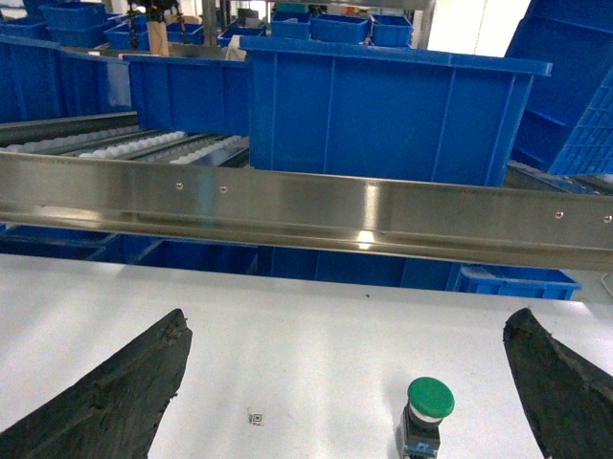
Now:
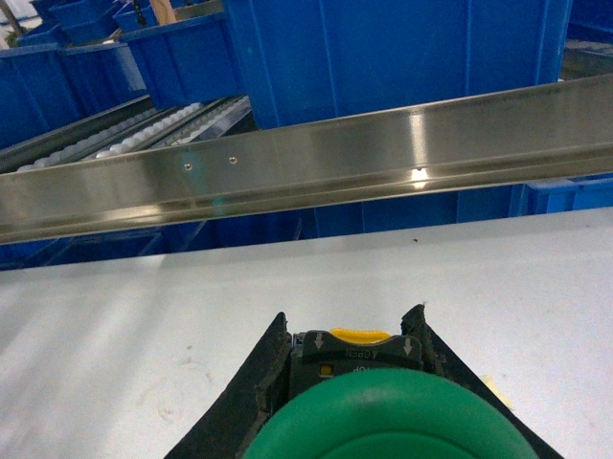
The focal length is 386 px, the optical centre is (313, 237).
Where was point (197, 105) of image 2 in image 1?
[182, 134]
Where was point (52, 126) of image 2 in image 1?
[29, 117]
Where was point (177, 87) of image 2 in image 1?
[167, 113]
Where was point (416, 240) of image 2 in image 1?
[368, 296]
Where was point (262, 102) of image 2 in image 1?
[262, 146]
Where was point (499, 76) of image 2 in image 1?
[458, 172]
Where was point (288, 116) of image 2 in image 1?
[282, 163]
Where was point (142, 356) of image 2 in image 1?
[85, 358]
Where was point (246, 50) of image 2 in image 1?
[260, 100]
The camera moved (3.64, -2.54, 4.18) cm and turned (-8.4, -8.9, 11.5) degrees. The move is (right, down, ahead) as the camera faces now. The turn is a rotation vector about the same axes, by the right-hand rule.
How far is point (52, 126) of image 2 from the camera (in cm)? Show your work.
Match in image 1: (29, 117)
Lens distortion: small
Without the rotation = (29, 117) rotated by (8.4, 8.9, -11.5) degrees = (81, 119)
Parallax in x = 81 - 52 = 29 px
Pixels from centre = 81 - 313 = -232 px
Depth = (focal length * move right - pixels from centre * move ahead) / parallax = (386 * 3.64 - (-232) * 4.18) / 29 = (1405.04 - (-969.76)) / 29 = 2374.8 / 29 = 81.9 cm
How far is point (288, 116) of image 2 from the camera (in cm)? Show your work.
Match in image 1: (282, 163)
Lens distortion: small
Without the rotation = (282, 163) rotated by (8.4, 8.9, -11.5) degrees = (321, 105)
Parallax in x = 321 - 288 = 33 px
Pixels from centre = 321 - 313 = 8 px
Depth = (focal length * move right - pixels from centre * move ahead) / parallax = (386 * 3.64 - 8 * 4.18) / 33 = (1405.04 - 33.44) / 33 = 1371.6 / 33 = 41.6 cm
